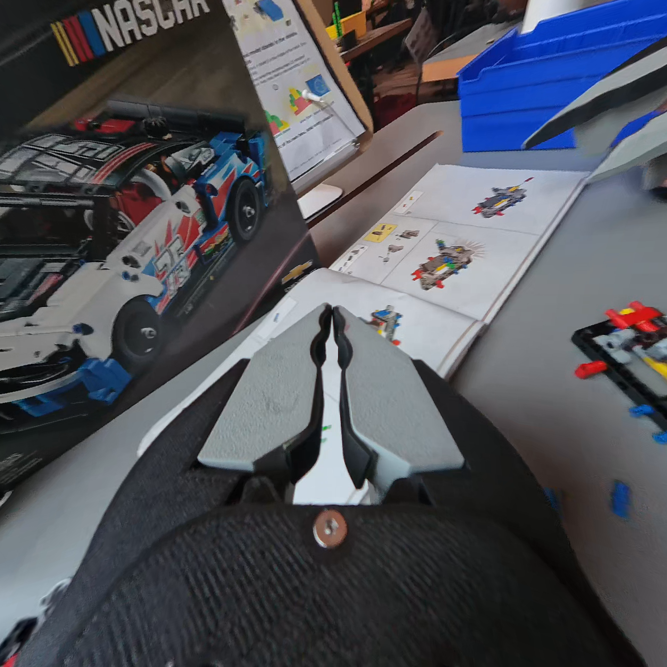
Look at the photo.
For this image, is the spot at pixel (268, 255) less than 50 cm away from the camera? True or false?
true

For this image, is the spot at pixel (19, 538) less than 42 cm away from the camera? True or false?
true

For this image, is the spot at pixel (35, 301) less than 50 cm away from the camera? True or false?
true

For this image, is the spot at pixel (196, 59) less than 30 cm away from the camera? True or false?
true

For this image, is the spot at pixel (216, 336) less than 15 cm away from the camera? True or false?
false

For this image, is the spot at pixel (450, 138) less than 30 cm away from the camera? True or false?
false

